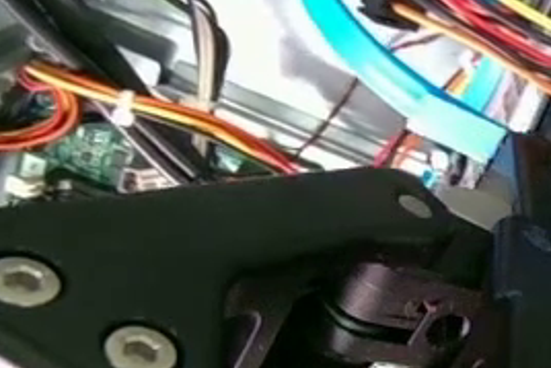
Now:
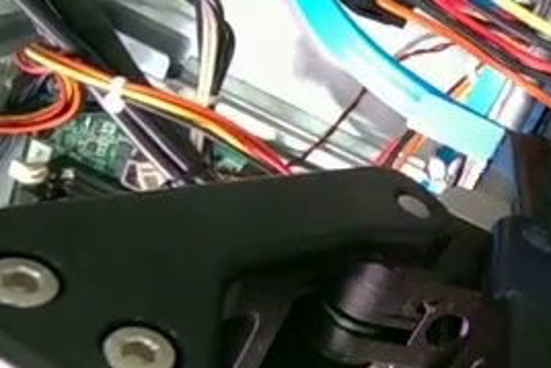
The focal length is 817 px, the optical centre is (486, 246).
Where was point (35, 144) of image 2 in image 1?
[29, 158]
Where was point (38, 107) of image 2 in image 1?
[31, 122]
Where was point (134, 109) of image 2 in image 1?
[141, 121]
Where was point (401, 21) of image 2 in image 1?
[415, 26]
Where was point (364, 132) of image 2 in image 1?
[357, 126]
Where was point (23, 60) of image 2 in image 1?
[23, 77]
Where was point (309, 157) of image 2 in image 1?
[304, 153]
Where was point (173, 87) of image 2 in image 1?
[170, 95]
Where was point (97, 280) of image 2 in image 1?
on the gripper
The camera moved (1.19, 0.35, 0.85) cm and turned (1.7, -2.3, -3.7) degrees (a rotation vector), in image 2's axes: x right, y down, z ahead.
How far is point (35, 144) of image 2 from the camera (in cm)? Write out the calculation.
Match in image 1: (29, 158)
Lens distortion: too large to triangulate
Depth by eye ≈ 30.5 cm
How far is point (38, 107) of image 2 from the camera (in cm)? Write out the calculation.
Match in image 1: (31, 122)
Lens distortion: too large to triangulate
Depth by eye ≈ 28.6 cm
